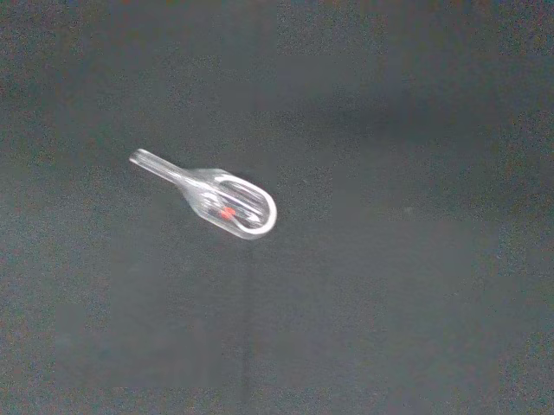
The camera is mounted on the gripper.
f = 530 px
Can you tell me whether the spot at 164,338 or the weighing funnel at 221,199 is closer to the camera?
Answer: The spot at 164,338 is the nearer one.
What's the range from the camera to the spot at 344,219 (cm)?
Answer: It's roughly 38.4 cm from the lens.
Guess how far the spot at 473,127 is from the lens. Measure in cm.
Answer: About 44.1 cm from the camera.
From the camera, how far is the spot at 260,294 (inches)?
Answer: 13.7 in or so.
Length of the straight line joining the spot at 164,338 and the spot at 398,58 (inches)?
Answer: That's roughly 12.1 in.
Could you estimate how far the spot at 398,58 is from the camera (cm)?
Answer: It's roughly 46.5 cm from the lens.
